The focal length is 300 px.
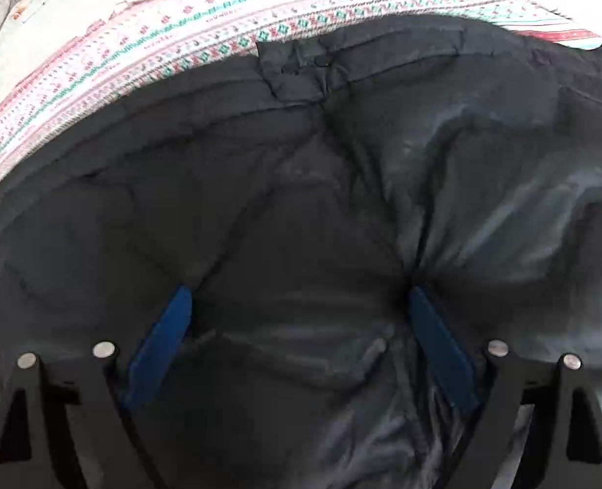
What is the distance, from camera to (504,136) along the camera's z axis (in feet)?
0.408

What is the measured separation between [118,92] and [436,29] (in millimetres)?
269

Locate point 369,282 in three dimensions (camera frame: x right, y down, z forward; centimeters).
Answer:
(2.8, 1.6, 12.1)

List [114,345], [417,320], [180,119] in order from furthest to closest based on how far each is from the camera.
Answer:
[180,119]
[417,320]
[114,345]

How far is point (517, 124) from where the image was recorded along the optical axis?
12.7cm

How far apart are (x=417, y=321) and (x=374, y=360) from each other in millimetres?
24

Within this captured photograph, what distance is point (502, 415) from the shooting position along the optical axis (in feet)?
0.163

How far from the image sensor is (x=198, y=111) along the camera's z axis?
0.147 meters

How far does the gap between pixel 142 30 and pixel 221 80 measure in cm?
20.9

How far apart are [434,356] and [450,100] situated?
0.124m

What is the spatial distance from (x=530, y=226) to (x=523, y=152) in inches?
1.53

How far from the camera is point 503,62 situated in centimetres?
13.8

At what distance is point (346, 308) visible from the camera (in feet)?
0.387

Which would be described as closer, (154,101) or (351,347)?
(351,347)

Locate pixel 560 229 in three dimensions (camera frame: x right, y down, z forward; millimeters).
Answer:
(127, -3, 108)

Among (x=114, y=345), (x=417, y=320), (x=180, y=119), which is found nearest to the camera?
(x=114, y=345)

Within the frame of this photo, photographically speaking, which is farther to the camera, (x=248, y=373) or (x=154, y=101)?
(x=154, y=101)

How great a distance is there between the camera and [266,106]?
147 mm

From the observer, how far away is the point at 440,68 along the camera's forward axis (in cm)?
14.2

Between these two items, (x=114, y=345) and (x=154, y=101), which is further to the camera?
(x=154, y=101)

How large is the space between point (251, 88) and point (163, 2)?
0.871 feet

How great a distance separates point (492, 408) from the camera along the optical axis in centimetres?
5.3

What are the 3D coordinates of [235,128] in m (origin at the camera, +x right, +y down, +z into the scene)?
(-0.034, -0.060, 0.147)
